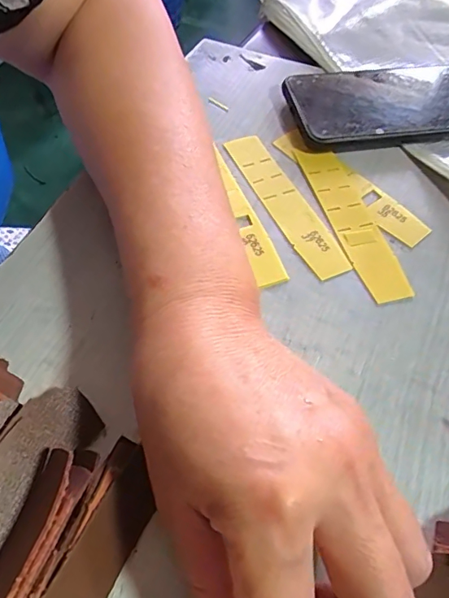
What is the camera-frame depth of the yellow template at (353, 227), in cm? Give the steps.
Edge pixels: (313, 153), (397, 300)
Actual size parallel to the image plane ≈ 10.4 cm
Size in the image = √((397 - 313)² + (300 - 153)²) = 169 px
Focal length ≈ 470 px
Depth = focal length · actual size / size in the image = 470 · 10.4 / 169 = 28.9 cm
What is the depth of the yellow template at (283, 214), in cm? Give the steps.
Edge pixels: (236, 139), (338, 275)
Actual size parallel to the image plane ≈ 10.7 cm
Size in the image = √((338 - 236)² + (275 - 139)²) = 170 px
Depth = focal length · actual size / size in the image = 470 · 10.7 / 170 = 29.6 cm
